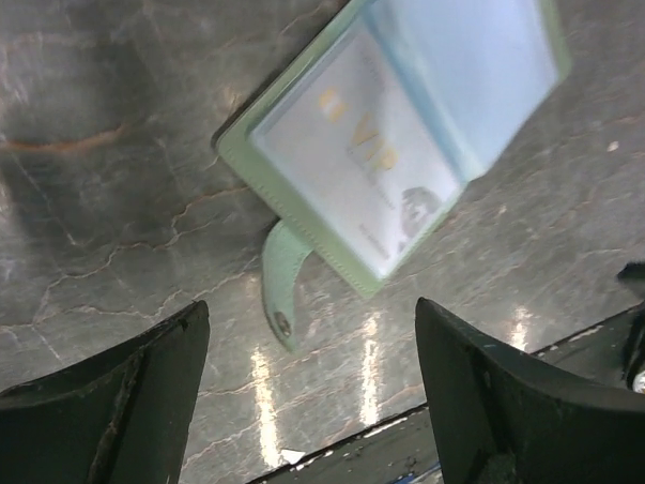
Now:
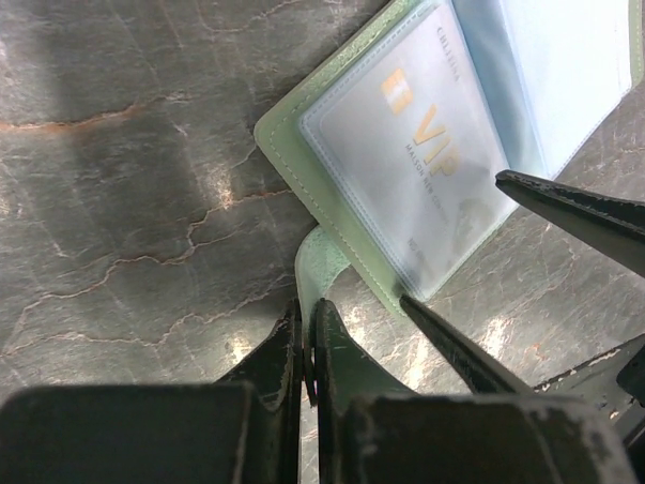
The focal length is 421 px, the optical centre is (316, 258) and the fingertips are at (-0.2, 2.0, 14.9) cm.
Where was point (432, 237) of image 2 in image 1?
[381, 222]
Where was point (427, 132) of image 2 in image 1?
[363, 135]
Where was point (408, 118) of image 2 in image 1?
[344, 125]
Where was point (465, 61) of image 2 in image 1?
[390, 75]
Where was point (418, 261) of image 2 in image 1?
[371, 244]
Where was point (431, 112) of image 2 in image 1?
[364, 118]
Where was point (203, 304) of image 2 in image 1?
[190, 282]
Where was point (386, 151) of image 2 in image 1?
[328, 153]
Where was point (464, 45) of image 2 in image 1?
[387, 62]
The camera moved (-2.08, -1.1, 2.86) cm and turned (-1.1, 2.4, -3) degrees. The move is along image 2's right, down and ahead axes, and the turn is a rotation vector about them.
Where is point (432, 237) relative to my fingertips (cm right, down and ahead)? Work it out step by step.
Match in image 1: (381, 222)
Lens distortion: small
Without the rotation = (381, 222) rotated by (1.1, -2.4, 3) degrees = (365, 217)
Shift in x = 365 - 432 = -67 px
Pixels from centre = 365 - 316 = 49 px
Depth = (focal length * move right - pixels from centre * move ahead) / shift = (421 * (-2.08) - 49 * 2.86) / (-67) = (-875.68 - 140.14) / (-67) = -1015.82 / (-67) = 15.2 cm
Right of the camera = (x - centre x) * depth / focal length = (432 - 316) * 15.2 / 421 = 4.2 cm
Down from the camera = (y - centre y) * depth / focal length = (237 - 258) * 15.2 / 421 = -0.8 cm
Offset = (right, down, depth) - fingertips = (4.2, -0.8, 15.2) - (-0.2, 2.0, 14.9) = (4.4, -2.8, 0.3) cm
Would closing now pinch that exact spot? no
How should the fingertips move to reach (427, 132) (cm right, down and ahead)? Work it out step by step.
Match in image 1: (363, 135)
Lens distortion: small
Without the rotation = (363, 135) rotated by (1.1, -2.4, 3) degrees = (352, 129)
Shift in x = 352 - 427 = -75 px
Pixels from centre = 352 - 316 = 36 px
Depth = (focal length * move right - pixels from centre * move ahead) / shift = (421 * (-2.08) - 36 * 2.86) / (-75) = (-875.68 - 102.96) / (-75) = -978.64 / (-75) = 13.0 cm
Right of the camera = (x - centre x) * depth / focal length = (427 - 316) * 13.0 / 421 = 3.4 cm
Down from the camera = (y - centre y) * depth / focal length = (132 - 258) * 13.0 / 421 = -3.9 cm
Offset = (right, down, depth) - fingertips = (3.4, -3.9, 13.0) - (-0.2, 2.0, 14.9) = (3.6, -5.9, -1.9) cm
Would closing now pinch that exact spot? no
